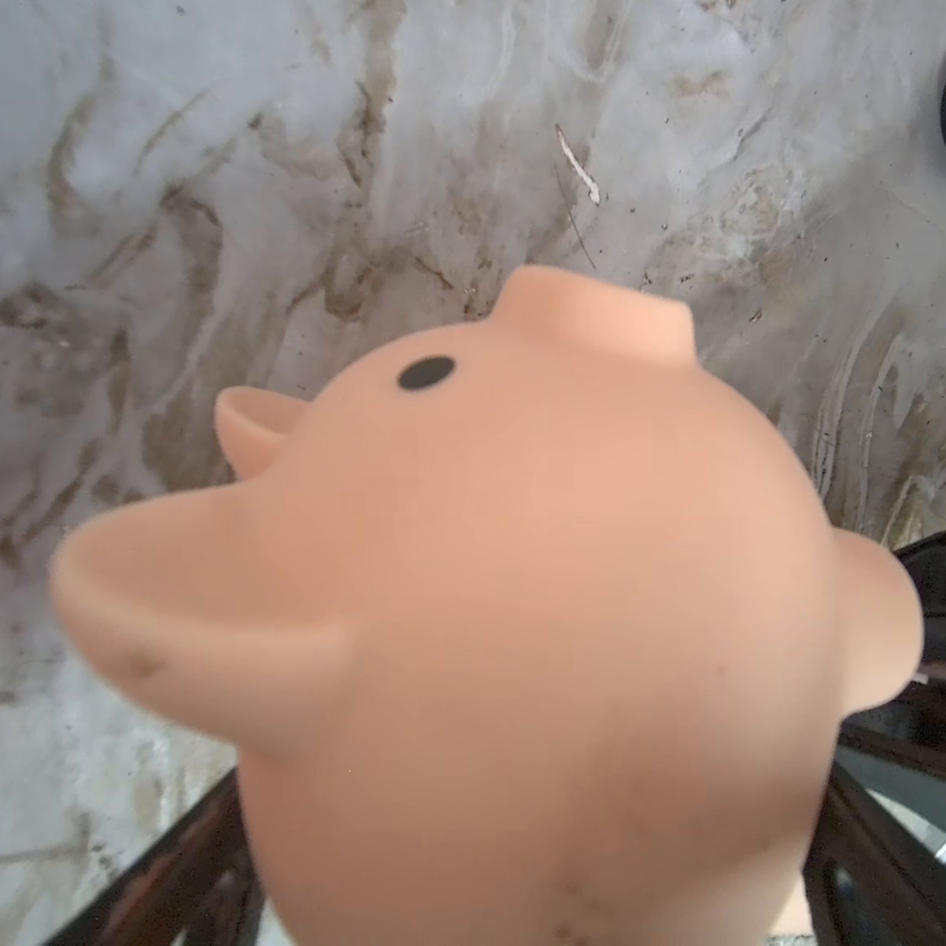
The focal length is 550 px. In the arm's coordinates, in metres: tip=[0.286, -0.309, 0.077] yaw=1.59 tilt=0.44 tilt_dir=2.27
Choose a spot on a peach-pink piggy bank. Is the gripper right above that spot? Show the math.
Peach-pink piggy bank: pixel (528, 629)
Spot straight below the gripper: (460, 622)
Error right in the picture ~ -0.011 m (as if seen from straight overhead; perspective puts the point's pixel right of the landing spot)
Error up in the picture ~ 0.042 m
Picture right, in the arm's axes = (cos(yaw), sin(yaw)) = (cos(1.59), sin(1.59)) = (-0.019, 1.000)
Picture up, in the arm's axes = (-sin(yaw), cos(yaw)) = (-1.000, -0.019)
Move = error right * picture right + error up * picture up = -0.011 * (-0.019, 1.000) + 0.042 * (-1.000, -0.019) = (-0.042, -0.012) m
New position = tip + move = (0.286, -0.309) + (-0.042, -0.012) = (0.244, -0.321) m
Distance to move = sqrt((-0.042)**2 + (-0.012)**2) = 0.044 m
Lined up (within 0.02 m)? 0.044 >= 0.02, so no
